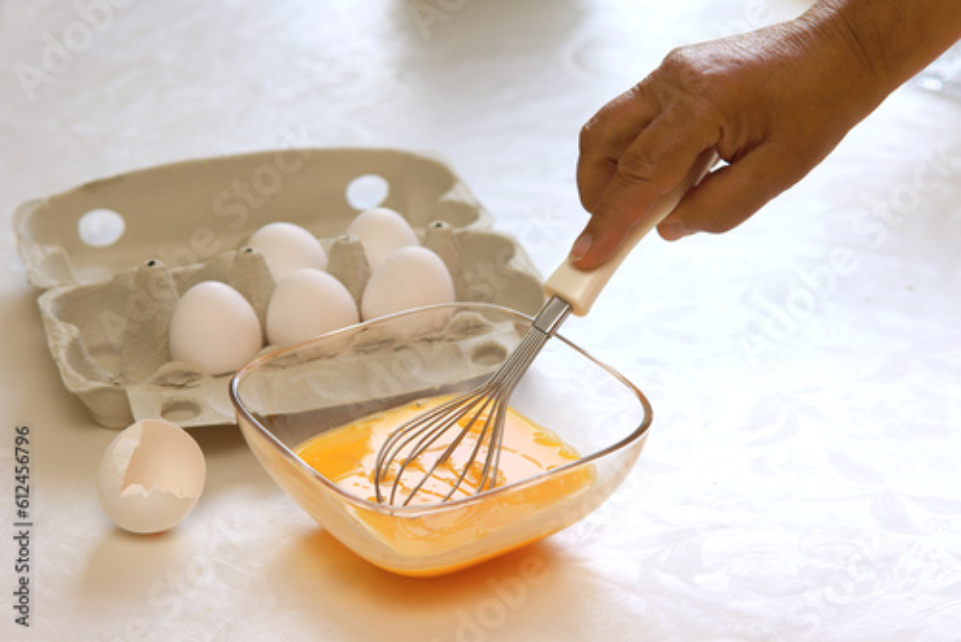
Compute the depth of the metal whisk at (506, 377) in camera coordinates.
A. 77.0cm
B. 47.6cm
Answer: A
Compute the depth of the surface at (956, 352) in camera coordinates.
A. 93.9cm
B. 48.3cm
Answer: A
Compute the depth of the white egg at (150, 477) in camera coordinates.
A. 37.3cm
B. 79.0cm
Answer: B
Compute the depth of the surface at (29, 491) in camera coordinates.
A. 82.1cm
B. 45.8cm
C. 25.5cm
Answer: A
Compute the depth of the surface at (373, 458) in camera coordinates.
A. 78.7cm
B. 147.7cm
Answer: A
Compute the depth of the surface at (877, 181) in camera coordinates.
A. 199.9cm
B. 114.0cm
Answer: B
